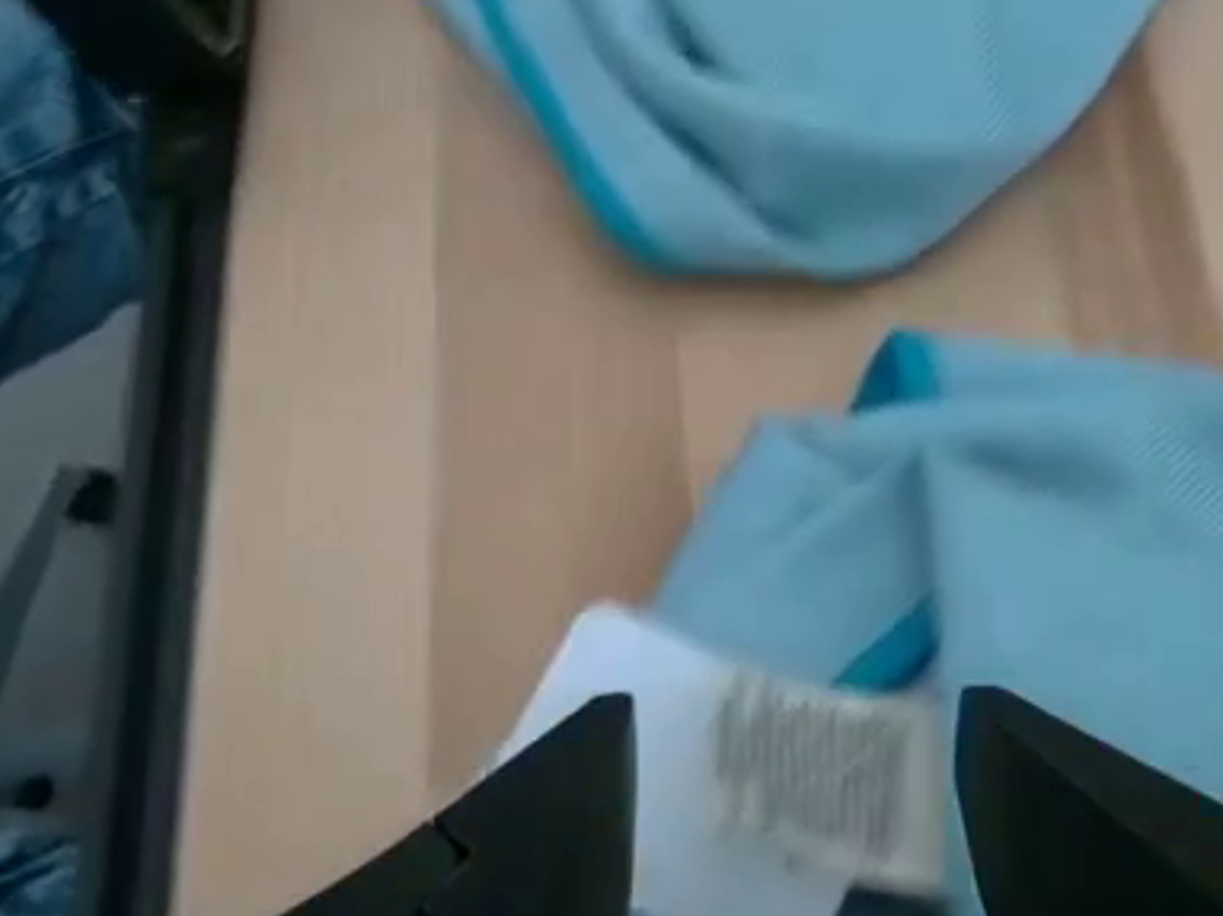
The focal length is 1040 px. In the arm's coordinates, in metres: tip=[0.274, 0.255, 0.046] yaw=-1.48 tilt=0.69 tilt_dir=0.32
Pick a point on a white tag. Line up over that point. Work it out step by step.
White tag: pixel (767, 812)
Where the gripper would land: (814, 757)
Error right in the image ≈ -0.006 m
Error up in the image ≈ -0.007 m
Image right, in the arm's axes = (cos(yaw), sin(yaw)) = (cos(-1.48), sin(-1.48)) = (0.091, -0.996)
Image up, in the arm's axes = (-sin(yaw), cos(yaw)) = (0.996, 0.091)
Move = error right × image right + error up × image up = -0.006 × (0.091, -0.996) + (-0.007) × (0.996, 0.091) = (-0.008, 0.005) m
New position = tip + move = (0.274, 0.255) + (-0.008, 0.005) = (0.266, 0.260) m
Length of the move = √((-0.008)² + 0.005²) = 0.009 m
Lined up before the move (within 0.02 m)? 0.009 < 0.02, so yes
